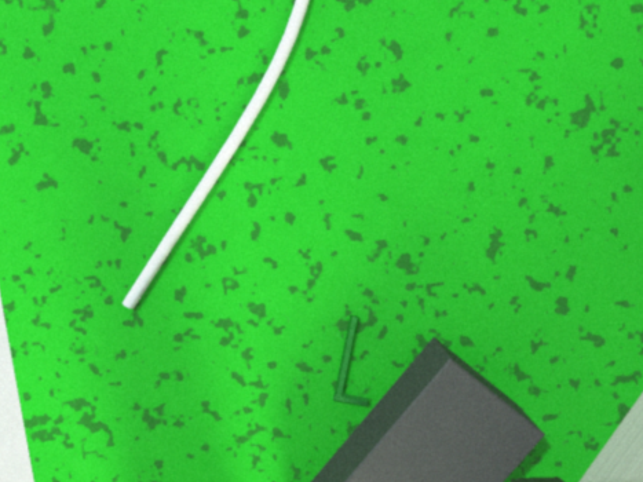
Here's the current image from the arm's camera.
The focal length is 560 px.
### distance camera the spot at pixel (x=88, y=148)
Report lengths in cm.
about 25.5 centimetres

### depth from camera for the box at (x=430, y=439)
Report lengths in cm.
about 23.3 centimetres

### Could you work out the distance between the hex key at (x=344, y=367) and the box at (x=430, y=439)? Report lengths in cm.
about 5.1 centimetres

### What's the camera's distance to the hex key at (x=344, y=367)? Report lengths in cm.
about 26.2 centimetres

